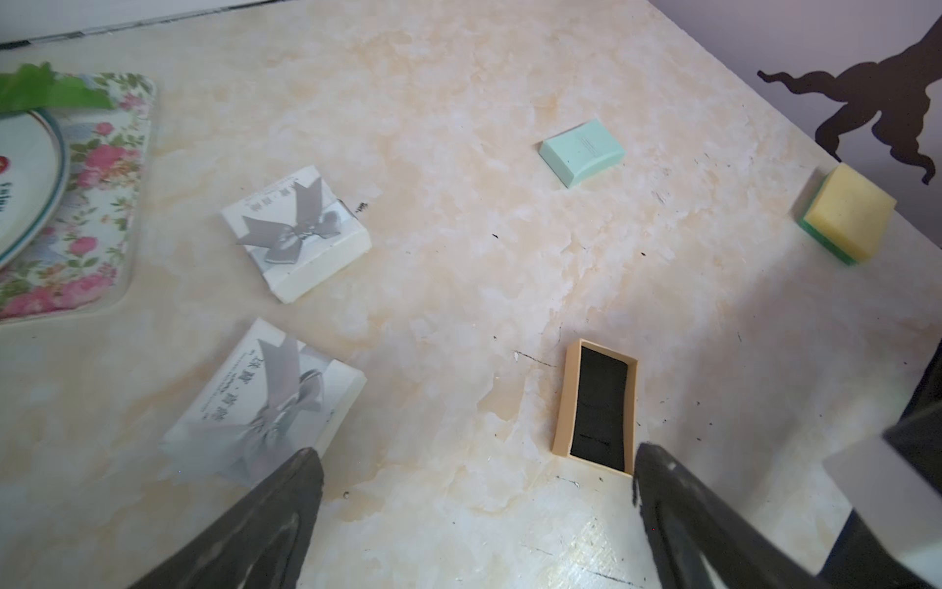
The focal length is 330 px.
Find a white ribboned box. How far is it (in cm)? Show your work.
Location: (276, 207)
Edge pixels: (269, 186), (329, 276)
Size in the image = √((329 − 269)² + (276 − 186)²) = 108 px
Real size ≈ 7.6 cm
Depth = focal length × real size / size in the image = 330 × 7.6 / 108 = 23.2 cm
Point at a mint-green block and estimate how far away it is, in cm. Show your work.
Location: (580, 152)
Edge pixels: (570, 130), (593, 173)
Size in the image = √((593 − 570)² + (173 − 130)²) = 49 px
Real size ≈ 5.1 cm
Depth = focal length × real size / size in the image = 330 × 5.1 / 49 = 34.3 cm
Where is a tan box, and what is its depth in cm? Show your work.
Location: (600, 420)
Edge pixels: (560, 400), (634, 411)
Size in the image = √((634 − 560)² + (411 − 400)²) = 75 px
Real size ≈ 5.3 cm
Depth = focal length × real size / size in the image = 330 × 5.3 / 75 = 23.3 cm
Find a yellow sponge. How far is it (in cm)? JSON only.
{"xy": [849, 213], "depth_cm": 36.8}
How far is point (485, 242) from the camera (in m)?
0.30
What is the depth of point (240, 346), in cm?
19.6
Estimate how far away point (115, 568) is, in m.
0.18
